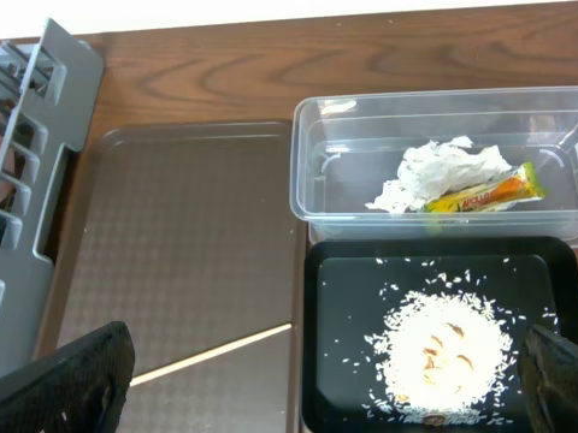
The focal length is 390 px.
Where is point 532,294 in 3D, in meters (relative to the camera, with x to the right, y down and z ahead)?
(0.254, 0.081, 0.385)

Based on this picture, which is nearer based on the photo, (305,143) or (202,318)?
(305,143)

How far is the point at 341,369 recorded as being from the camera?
39.8 centimetres

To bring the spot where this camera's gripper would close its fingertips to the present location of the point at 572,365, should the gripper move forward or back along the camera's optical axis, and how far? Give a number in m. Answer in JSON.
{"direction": "back", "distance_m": 0.024}

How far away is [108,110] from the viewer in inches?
22.63

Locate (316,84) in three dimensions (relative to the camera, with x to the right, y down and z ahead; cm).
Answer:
(3.8, -17.8, 52.5)

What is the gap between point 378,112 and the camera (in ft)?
1.33

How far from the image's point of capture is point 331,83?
520mm

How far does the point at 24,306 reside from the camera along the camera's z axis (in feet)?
1.54

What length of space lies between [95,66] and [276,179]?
0.33 meters

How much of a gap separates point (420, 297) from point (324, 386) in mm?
136

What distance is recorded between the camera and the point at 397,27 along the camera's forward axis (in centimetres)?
53.4

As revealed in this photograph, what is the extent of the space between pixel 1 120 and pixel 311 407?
0.47 m

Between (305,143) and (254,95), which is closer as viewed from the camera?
(305,143)

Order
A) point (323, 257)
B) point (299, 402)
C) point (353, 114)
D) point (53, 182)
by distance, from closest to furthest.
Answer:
point (299, 402), point (353, 114), point (323, 257), point (53, 182)

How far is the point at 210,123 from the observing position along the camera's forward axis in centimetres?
53.0

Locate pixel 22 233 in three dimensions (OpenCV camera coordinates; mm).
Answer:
(-303, 20, 468)

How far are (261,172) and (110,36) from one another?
1.171 feet

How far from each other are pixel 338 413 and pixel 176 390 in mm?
174

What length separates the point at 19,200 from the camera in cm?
47.0

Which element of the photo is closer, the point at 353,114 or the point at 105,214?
the point at 353,114

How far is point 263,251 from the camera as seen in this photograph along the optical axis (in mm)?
458

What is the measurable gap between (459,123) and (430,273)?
167 millimetres

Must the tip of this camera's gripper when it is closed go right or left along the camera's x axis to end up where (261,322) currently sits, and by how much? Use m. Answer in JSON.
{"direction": "left", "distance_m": 0.036}

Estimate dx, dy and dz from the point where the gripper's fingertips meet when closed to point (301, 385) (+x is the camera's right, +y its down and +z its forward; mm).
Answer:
(6, 133, 291)

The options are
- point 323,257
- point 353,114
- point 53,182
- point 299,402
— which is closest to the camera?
point 299,402

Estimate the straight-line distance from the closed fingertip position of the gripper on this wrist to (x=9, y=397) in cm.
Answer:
6.0
